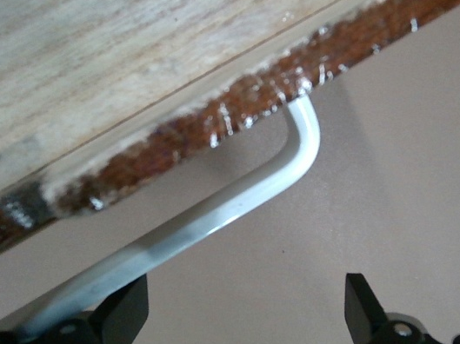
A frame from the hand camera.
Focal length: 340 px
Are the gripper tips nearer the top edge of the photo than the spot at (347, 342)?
Yes.
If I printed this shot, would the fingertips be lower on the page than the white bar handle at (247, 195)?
Yes.
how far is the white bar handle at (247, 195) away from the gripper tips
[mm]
71mm.
